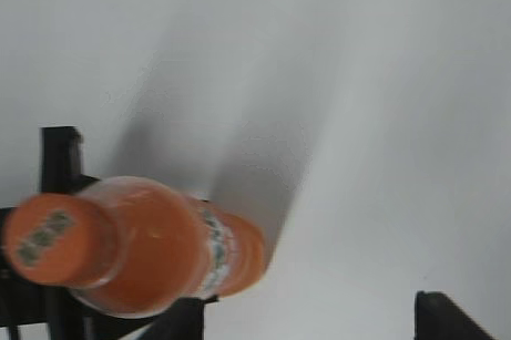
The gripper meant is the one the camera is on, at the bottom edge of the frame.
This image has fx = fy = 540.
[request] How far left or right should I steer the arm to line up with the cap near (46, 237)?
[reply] Close to 8.5 centimetres left.
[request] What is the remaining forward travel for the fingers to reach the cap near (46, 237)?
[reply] It's 6.3 centimetres.
